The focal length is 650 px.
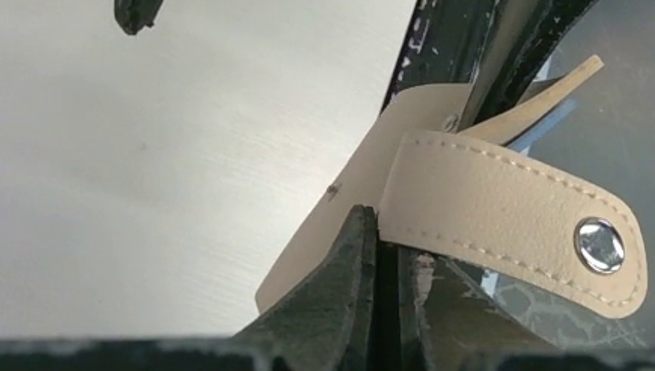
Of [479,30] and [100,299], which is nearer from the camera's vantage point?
[100,299]

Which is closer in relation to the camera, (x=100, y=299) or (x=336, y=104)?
(x=100, y=299)

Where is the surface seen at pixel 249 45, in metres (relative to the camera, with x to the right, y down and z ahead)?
(-0.053, -0.098, 0.457)

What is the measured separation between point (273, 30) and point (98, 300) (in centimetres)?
21.0

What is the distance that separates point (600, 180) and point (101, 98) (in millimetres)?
399

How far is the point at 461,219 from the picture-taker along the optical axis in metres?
0.11

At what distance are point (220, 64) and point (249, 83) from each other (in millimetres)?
23

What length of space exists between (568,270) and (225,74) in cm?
37.2

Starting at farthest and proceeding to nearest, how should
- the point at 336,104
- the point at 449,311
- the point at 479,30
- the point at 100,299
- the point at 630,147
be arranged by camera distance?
the point at 630,147
the point at 479,30
the point at 336,104
the point at 100,299
the point at 449,311

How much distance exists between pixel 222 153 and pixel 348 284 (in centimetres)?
35.2

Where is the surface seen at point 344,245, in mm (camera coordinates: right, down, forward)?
(3, 10, 119)

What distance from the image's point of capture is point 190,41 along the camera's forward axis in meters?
0.44

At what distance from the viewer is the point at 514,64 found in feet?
0.46

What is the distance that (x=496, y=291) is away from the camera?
0.50 meters

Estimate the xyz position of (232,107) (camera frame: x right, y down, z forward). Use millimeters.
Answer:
(-63, -53, 448)

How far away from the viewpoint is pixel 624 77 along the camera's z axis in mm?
570

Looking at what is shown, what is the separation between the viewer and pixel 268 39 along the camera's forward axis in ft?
1.51

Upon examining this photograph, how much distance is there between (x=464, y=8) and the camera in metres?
0.52

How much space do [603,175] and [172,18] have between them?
0.37m

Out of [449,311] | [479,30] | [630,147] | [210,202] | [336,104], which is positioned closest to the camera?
[449,311]

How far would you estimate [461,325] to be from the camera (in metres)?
0.08

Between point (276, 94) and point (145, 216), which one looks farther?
point (276, 94)

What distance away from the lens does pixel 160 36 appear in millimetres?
437
